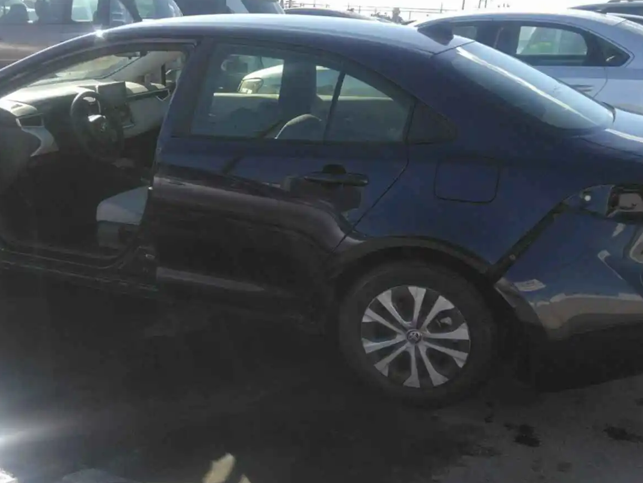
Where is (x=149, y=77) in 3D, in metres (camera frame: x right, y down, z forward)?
(-1.14, -1.09, 5.49)

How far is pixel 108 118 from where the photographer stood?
4.82 metres

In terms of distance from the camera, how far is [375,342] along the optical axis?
358cm

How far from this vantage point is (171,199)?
3.77 meters

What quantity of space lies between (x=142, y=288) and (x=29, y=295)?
3.66ft

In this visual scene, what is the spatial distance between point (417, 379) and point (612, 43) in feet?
15.6

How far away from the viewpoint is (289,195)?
11.7ft

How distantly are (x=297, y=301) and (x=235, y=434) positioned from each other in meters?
0.65

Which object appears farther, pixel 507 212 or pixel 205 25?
pixel 205 25

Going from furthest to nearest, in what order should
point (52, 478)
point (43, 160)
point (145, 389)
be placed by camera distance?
point (43, 160) > point (145, 389) > point (52, 478)

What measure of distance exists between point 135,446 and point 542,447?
164 centimetres

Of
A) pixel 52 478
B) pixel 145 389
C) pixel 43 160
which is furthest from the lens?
pixel 43 160

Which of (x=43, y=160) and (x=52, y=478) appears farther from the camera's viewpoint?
(x=43, y=160)

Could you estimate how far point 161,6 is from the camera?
10305 millimetres

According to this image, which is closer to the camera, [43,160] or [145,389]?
[145,389]

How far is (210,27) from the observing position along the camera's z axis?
389 centimetres

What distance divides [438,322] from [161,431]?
4.04 feet

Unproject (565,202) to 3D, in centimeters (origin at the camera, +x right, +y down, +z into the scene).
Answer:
(92, -15, 327)

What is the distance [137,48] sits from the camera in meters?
3.95

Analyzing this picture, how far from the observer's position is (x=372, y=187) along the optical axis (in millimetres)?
3455

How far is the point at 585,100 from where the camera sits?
4056mm

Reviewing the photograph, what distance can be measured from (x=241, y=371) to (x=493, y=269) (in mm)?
1331

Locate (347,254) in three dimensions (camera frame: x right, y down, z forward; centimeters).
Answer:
(11, 5, 351)
